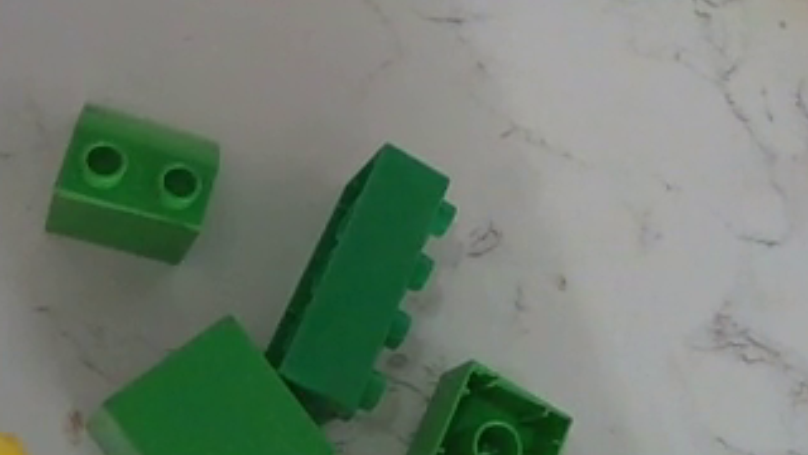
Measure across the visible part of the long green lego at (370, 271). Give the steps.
Actual size ≈ 6.4 cm
Edge pixels: (310, 403), (421, 162)
Size in pixels = sqrt((421 - 310)^2 + (403 - 162)^2) = 265 px
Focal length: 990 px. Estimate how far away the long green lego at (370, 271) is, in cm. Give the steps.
Depth = focal length * actual size / size in pixels = 990 * 6.4 / 265 = 23.9 cm
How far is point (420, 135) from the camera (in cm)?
28.7
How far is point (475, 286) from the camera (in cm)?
27.8
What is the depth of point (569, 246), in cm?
29.8
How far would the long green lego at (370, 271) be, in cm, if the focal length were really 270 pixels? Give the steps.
Depth = focal length * actual size / size in pixels = 270 * 6.4 / 265 = 6.5 cm
